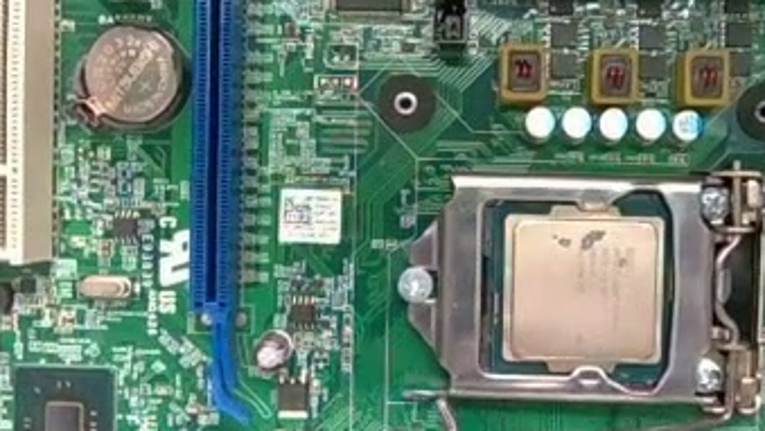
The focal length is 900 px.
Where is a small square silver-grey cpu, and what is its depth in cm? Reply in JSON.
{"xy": [585, 289], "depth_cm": 18.1}
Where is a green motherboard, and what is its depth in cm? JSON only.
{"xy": [303, 111], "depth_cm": 18.7}
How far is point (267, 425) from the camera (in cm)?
19.0
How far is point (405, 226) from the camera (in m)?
0.188
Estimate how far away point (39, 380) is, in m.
0.190
